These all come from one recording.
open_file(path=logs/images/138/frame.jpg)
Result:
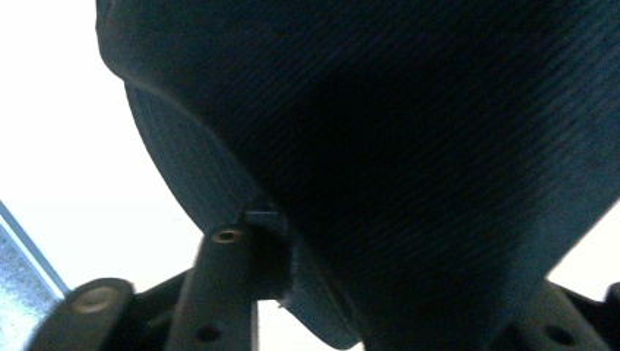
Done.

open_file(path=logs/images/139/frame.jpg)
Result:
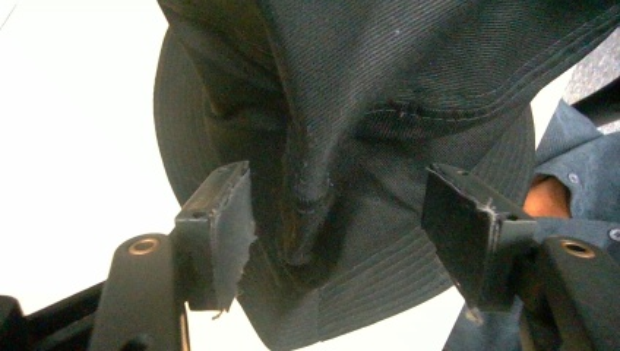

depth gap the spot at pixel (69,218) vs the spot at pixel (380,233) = 171 mm
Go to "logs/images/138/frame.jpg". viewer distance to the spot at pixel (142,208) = 189 mm
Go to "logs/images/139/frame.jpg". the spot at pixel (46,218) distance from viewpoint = 349 mm
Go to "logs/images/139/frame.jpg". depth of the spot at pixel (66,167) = 352 mm
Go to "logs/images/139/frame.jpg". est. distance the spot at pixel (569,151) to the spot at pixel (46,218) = 624 mm
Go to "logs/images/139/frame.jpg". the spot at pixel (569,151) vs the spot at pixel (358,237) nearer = the spot at pixel (358,237)
